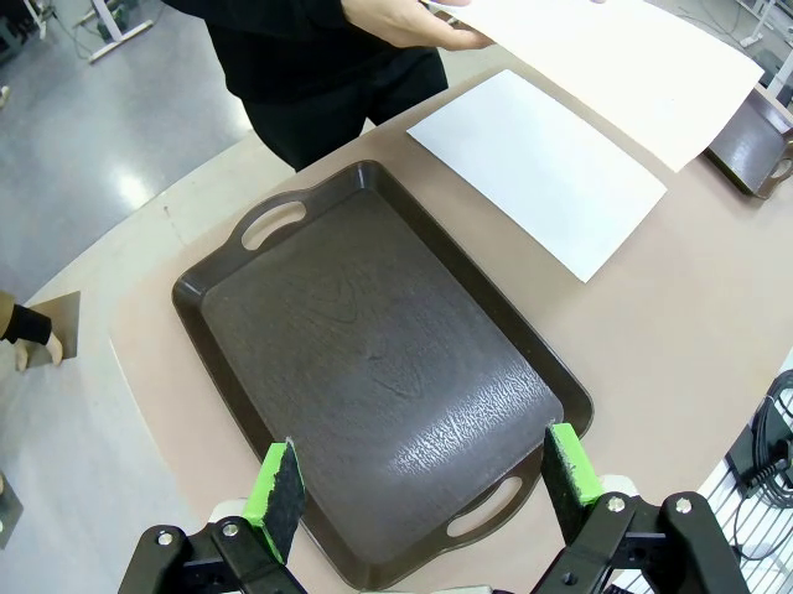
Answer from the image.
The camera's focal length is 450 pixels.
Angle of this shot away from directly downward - 22°
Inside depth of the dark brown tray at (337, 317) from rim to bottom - 1.9 cm
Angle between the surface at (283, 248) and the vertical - 89°
